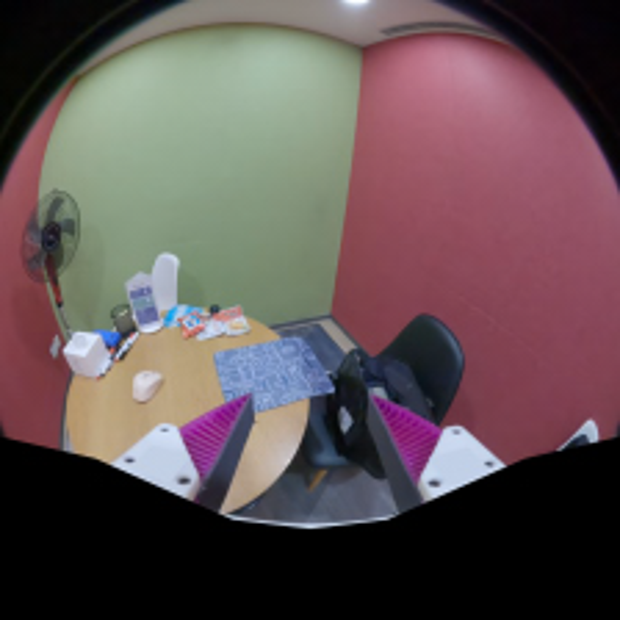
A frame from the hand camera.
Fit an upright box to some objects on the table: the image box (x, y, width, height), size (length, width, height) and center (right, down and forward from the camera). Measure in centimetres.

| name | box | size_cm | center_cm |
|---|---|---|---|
| white computer mouse | [133, 371, 30, 30] | [10.3, 6.7, 4.0] | [-44.3, 20.4, 52.0] |

